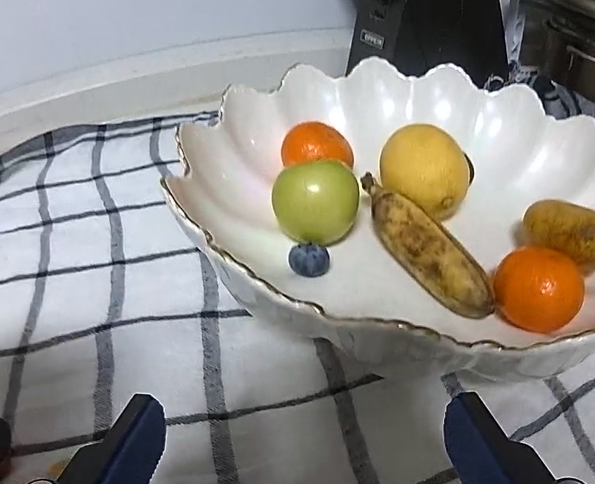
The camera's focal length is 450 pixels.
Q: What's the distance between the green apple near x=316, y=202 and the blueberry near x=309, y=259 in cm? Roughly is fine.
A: 3
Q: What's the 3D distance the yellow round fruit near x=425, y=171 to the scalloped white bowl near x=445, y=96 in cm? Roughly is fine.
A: 13
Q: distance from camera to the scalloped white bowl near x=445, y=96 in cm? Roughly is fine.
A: 34
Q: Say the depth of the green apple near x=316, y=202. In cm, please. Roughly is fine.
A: 24
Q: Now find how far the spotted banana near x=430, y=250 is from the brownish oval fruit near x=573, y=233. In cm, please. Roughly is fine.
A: 7
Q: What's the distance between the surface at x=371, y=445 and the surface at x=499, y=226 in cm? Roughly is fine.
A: 17
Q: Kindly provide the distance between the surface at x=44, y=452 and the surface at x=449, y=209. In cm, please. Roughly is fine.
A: 25
